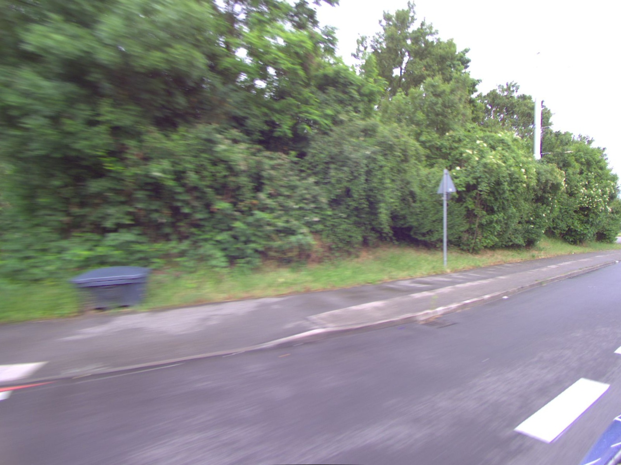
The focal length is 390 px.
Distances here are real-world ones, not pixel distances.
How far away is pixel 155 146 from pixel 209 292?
3304mm

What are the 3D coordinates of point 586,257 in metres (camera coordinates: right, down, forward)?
(13.38, 1.19, 18.42)

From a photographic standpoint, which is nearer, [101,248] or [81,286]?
[81,286]

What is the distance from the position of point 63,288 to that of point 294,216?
5274 millimetres

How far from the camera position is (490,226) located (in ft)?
52.0

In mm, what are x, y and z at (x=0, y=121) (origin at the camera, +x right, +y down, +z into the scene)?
(-6217, -2155, 7848)

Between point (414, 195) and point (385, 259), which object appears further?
point (414, 195)

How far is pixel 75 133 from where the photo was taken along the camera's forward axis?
7855mm

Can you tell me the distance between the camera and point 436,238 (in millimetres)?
14346

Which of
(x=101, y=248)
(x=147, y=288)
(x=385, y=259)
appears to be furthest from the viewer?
(x=385, y=259)

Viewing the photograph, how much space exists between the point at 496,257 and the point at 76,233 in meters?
14.2

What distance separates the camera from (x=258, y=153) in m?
11.3

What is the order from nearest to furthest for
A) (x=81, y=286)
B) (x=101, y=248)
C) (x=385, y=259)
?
(x=81, y=286) < (x=101, y=248) < (x=385, y=259)

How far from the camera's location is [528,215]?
19199 millimetres

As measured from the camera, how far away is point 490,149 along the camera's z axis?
15.9 m

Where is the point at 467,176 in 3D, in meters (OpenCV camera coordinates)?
(5.86, -2.03, 14.27)

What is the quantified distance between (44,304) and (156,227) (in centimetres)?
354

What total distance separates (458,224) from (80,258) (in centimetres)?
1229

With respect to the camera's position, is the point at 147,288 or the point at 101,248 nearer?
the point at 147,288

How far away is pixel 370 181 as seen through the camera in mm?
10920

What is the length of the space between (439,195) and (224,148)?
844 cm

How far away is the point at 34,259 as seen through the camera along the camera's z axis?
813cm

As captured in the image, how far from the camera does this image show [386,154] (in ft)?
35.5
